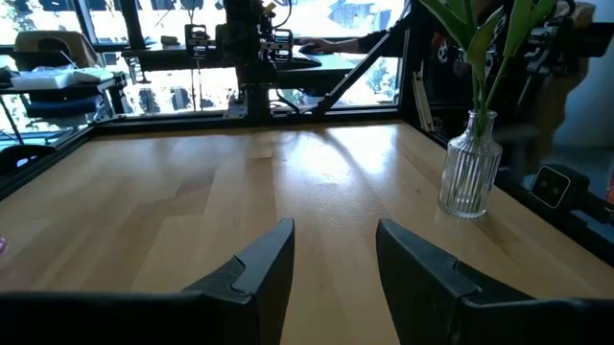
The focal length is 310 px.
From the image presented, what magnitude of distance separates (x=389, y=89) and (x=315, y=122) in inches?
8.96

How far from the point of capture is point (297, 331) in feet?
0.820

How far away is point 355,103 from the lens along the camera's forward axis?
82.8 centimetres

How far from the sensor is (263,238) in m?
0.083

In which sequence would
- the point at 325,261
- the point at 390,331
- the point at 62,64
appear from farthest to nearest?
the point at 62,64
the point at 325,261
the point at 390,331

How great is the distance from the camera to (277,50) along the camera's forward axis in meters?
0.566

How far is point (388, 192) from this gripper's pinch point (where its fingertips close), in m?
0.358

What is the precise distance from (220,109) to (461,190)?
617 mm

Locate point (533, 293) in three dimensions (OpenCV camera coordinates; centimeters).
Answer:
(20.7, 10.9, 28.3)

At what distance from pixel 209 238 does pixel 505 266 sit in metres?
0.319

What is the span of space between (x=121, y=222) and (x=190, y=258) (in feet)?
0.420

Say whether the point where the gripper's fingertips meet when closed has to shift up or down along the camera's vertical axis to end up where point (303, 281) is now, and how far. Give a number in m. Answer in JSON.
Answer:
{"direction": "down", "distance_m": 0.083}

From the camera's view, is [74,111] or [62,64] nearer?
[62,64]

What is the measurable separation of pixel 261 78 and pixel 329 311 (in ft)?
1.777

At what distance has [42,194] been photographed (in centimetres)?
45.2

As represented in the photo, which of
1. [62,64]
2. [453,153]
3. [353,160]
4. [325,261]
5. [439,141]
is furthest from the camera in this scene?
[62,64]

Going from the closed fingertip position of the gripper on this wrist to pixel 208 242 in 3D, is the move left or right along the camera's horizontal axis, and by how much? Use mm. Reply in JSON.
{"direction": "left", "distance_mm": 124}

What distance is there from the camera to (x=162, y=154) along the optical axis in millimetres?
581

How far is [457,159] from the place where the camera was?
37.4 cm

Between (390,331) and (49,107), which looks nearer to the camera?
(390,331)

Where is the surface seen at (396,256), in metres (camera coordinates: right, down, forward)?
(0.023, 0.022, 0.084)

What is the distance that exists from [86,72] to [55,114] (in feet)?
3.503

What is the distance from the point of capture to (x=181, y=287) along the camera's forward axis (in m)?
0.290

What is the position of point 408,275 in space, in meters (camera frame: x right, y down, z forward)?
(0.025, 0.025, 0.077)

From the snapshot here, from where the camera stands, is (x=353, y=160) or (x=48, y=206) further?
(x=353, y=160)

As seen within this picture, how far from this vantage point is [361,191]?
456mm

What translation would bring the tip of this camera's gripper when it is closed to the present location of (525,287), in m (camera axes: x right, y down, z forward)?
(0.193, 0.086, 0.181)
